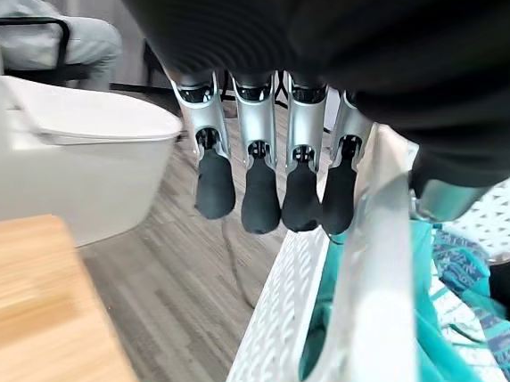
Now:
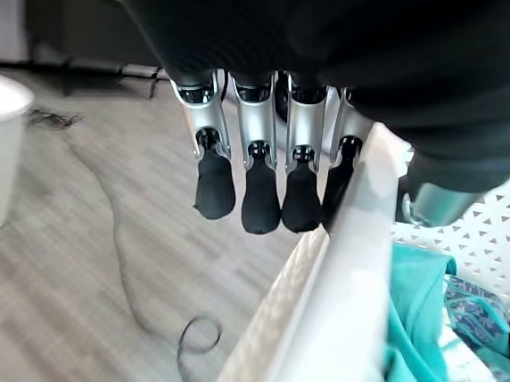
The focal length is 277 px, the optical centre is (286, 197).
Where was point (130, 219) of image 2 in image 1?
[234, 219]
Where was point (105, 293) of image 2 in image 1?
[223, 276]
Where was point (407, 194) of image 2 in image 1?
on the gripper
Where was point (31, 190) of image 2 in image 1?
[163, 190]
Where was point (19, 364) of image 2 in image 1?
[170, 323]
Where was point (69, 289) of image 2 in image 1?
[198, 270]
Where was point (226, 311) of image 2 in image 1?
hidden
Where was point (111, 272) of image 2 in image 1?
[225, 260]
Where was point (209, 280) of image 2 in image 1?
hidden
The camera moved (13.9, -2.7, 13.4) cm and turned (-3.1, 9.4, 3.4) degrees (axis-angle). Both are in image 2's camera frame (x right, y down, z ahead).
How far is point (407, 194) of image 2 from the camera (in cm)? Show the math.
Match in image 1: it moves with the camera, so can't triangulate
Estimated depth ≈ 9.7 cm
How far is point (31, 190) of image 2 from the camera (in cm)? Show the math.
Match in image 1: (163, 190)
Lens distortion: small
Without the rotation = (163, 190) rotated by (3.1, -9.4, -3.4) degrees = (103, 183)
Disparity in x = 103 - 31 = 72 px
Pixels from centre = 103 - 286 = -183 px
Depth = (focal length * move right - pixels from centre * move ahead) / disparity = (277 * 13.9 - (-183) * 13.4) / 72 = (3850.3 - (-2452.2)) / 72 = 6302.5 / 72 = 87.5 cm
